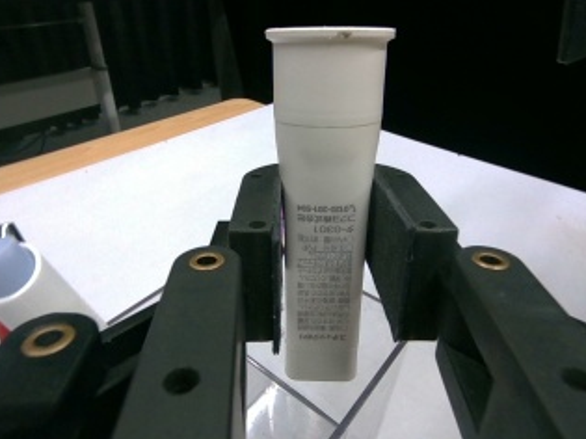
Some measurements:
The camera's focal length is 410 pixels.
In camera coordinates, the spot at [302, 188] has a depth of 3 inches.
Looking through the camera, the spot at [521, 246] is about 12 inches away.
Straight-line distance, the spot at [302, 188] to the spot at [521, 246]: 11 inches.
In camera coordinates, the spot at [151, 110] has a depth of 90 inches.
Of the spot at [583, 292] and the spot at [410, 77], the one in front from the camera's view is the spot at [583, 292].
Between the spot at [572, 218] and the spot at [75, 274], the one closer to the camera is the spot at [75, 274].
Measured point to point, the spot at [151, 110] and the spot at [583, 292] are 92 inches apart.
